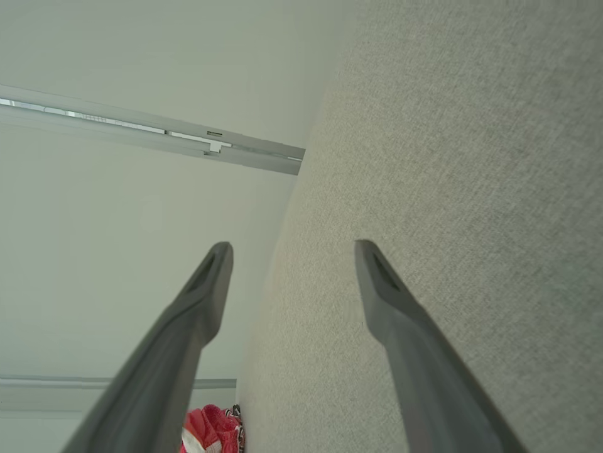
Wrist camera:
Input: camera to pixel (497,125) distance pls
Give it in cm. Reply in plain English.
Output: Relative to the camera, pixel (497,125) sits at a depth of 15.1 centimetres.
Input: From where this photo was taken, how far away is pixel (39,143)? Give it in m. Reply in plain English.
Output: Looking through the camera, pixel (39,143) is about 0.646 metres away.
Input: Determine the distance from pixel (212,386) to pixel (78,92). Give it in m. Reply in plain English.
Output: The straight-line distance between pixel (212,386) and pixel (78,92) is 1.149 metres.
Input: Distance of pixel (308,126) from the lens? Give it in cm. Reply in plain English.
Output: The depth of pixel (308,126) is 75.9 centimetres.
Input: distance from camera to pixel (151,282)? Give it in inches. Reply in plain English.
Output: The range from the camera to pixel (151,282) is 36.4 inches.
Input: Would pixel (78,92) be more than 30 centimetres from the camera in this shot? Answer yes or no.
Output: Yes.
